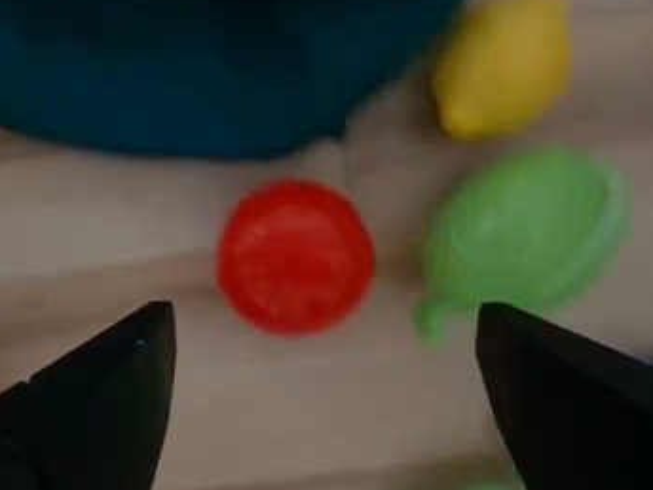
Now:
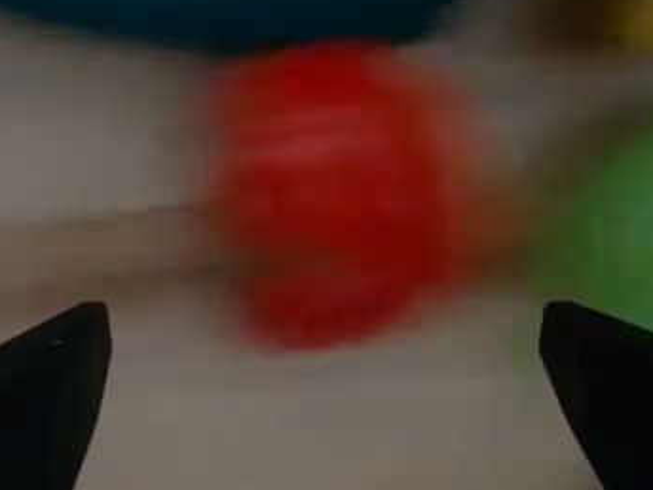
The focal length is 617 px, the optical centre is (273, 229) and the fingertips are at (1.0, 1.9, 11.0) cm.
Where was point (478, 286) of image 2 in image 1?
[386, 292]
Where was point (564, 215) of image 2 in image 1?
[429, 239]
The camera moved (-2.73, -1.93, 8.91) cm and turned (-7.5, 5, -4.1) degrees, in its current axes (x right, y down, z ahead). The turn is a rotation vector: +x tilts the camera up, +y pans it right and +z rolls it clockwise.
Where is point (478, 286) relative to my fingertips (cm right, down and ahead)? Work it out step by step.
In image 1: (386, 292)
Lens distortion: small
Without the rotation = (386, 292) rotated by (7.5, -5, 4.1) degrees = (329, 217)
Shift in x = 329 - 478 = -149 px
Pixels from centre = 329 - 273 = 56 px
Depth = (focal length · move right - pixels from centre · move ahead) / shift = (617 · (-2.73) - 56 · 8.91) / (-149) = (-1684.41 - 498.96) / (-149) = -2183.37 / (-149) = 14.7 cm
Right of the camera = (x - centre x) · depth / focal length = (478 - 273) · 14.7 / 617 = 4.9 cm
Down from the camera = (y - centre y) · depth / focal length = (286 - 229) · 14.7 / 617 = 1.4 cm
Offset = (right, down, depth) - fingertips = (4.9, 1.4, 14.7) - (1.0, 1.9, 11.0) = (3.9, -0.5, 3.7) cm
Would the fingertips close on that exact spot? no
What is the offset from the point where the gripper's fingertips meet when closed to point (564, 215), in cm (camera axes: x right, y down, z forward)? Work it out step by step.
In image 1: (429, 239)
Lens distortion: small
Without the rotation = (429, 239) rotated by (7.5, -5, 4.1) degrees = (375, 168)
Shift in x = 375 - 564 = -189 px
Pixels from centre = 375 - 273 = 102 px
Depth = (focal length · move right - pixels from centre · move ahead) / shift = (617 · (-2.73) - 102 · 8.91) / (-189) = (-1684.41 - 908.82) / (-189) = -2593.23 / (-189) = 13.7 cm
Right of the camera = (x - centre x) · depth / focal length = (564 - 273) · 13.7 / 617 = 6.5 cm
Down from the camera = (y - centre y) · depth / focal length = (215 - 229) · 13.7 / 617 = -0.3 cm
Offset = (right, down, depth) - fingertips = (6.5, -0.3, 13.7) - (1.0, 1.9, 11.0) = (5.5, -2.2, 2.7) cm
Would the fingertips close on that exact spot? no
